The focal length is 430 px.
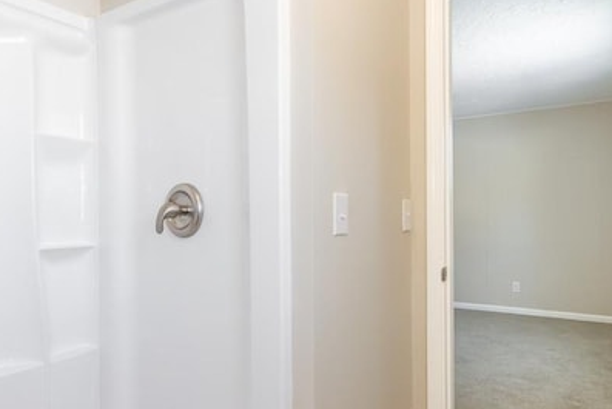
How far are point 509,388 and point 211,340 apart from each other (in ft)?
7.81

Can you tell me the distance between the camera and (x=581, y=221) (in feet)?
16.1

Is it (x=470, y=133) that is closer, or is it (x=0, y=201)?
(x=0, y=201)

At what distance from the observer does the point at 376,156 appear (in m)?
1.50

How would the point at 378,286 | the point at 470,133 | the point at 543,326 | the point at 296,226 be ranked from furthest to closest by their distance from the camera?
the point at 470,133
the point at 543,326
the point at 378,286
the point at 296,226

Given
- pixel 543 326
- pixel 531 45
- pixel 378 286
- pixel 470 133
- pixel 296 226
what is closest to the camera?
pixel 296 226

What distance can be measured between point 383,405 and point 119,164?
1318mm

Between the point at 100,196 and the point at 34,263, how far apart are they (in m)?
0.33

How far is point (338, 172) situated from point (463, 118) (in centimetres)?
493

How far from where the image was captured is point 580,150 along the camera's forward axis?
194 inches

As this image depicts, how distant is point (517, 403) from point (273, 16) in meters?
2.63

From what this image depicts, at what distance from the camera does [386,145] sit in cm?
157

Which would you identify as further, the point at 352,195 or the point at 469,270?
the point at 469,270

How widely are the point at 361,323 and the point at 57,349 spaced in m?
1.12

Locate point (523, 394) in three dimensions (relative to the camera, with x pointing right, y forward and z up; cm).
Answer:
(145, 273, -127)

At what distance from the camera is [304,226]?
1197mm

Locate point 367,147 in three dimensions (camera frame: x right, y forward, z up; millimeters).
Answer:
(207, 1454, 184)

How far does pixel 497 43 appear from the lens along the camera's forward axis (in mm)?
3307

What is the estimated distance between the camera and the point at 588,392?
2724mm

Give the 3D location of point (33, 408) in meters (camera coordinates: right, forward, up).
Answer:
(-0.95, 1.49, -0.71)

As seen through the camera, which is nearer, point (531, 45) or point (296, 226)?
point (296, 226)

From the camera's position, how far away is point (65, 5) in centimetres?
171

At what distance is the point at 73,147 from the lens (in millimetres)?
1702
